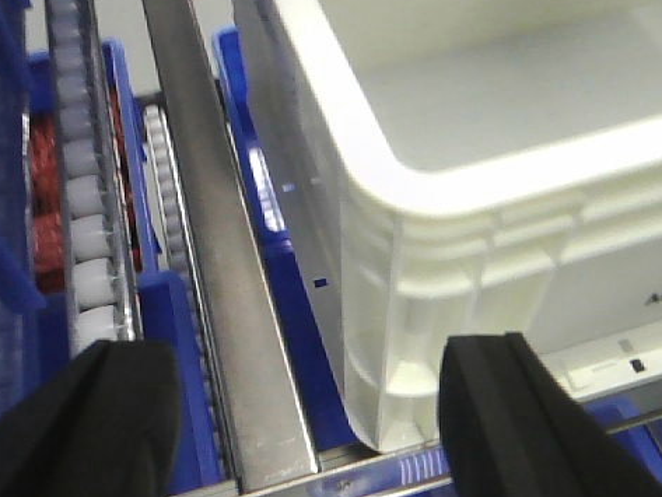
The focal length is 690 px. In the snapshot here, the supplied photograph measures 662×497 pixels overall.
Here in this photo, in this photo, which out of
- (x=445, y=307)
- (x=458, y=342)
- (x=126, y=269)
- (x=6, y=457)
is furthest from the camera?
(x=126, y=269)

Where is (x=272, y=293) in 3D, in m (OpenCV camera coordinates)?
(-0.034, 0.026, 0.402)

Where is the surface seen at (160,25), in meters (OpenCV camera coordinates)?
(-0.134, -0.175, 0.529)

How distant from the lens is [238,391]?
14.49 inches

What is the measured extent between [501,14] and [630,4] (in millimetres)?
112

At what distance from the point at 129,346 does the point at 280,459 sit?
25.6 cm

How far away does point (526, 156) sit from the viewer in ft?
0.606

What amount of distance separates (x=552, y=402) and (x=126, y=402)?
5.9 cm

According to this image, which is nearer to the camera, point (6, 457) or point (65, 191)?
point (6, 457)

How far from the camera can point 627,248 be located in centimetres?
24.3

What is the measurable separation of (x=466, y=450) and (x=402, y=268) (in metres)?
0.108

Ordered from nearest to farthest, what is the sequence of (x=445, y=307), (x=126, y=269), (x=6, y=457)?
(x=6, y=457) → (x=445, y=307) → (x=126, y=269)

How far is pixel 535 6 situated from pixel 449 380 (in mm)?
454

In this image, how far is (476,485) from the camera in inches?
3.77

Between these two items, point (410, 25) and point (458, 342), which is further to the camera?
point (410, 25)

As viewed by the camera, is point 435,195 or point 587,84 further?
point 587,84

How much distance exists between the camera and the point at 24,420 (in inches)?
3.43

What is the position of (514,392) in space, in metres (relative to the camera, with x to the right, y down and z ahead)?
(0.026, 0.020, 0.099)

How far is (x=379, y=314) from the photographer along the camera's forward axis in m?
0.242

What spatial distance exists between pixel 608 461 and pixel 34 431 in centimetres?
6.9

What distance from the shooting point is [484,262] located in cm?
20.8

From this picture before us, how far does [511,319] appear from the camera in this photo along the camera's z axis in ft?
0.865

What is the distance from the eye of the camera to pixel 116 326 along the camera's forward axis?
42.2 cm
